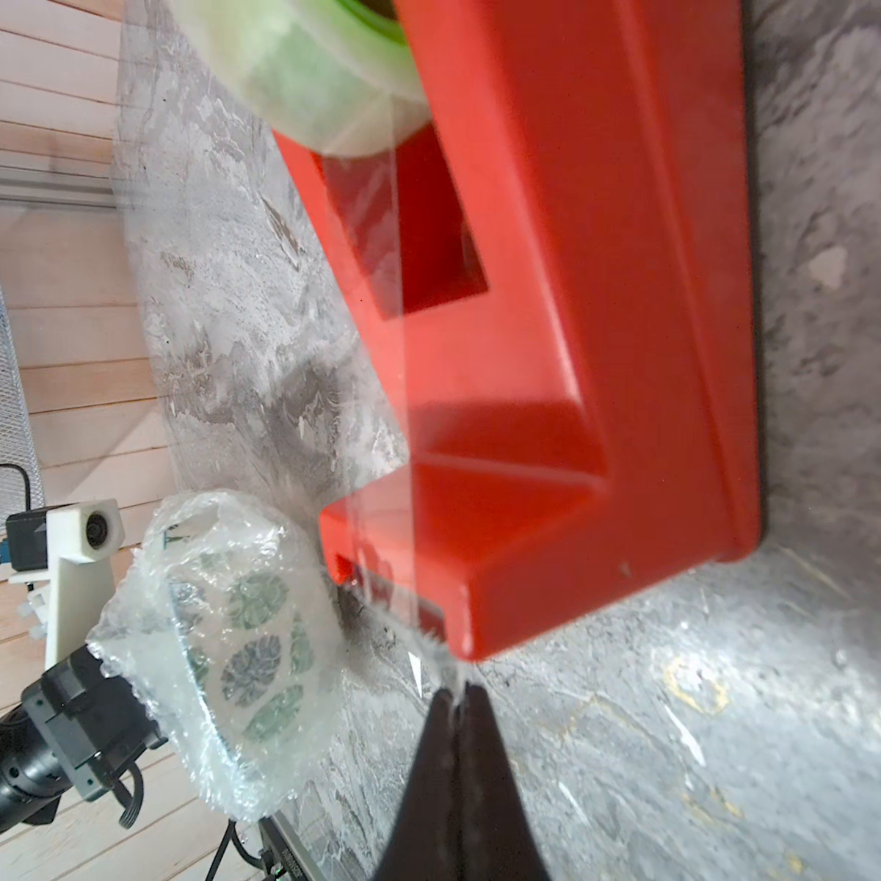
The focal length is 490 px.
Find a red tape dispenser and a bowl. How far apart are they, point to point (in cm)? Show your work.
Red tape dispenser: pixel (589, 343), depth ≈ 6.8 cm
Bowl: pixel (245, 633), depth ≈ 20.1 cm
Gap across the image ≈ 13.8 cm
Depth gap = 20.1 - 6.8 = 13.3 cm
Straight-line distance = √(gap across the image² + depth gap²) = √(13.8² + 13.3²) = 19.2 cm
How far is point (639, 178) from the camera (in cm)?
6.8
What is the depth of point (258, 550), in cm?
20.6
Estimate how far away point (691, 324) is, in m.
0.075
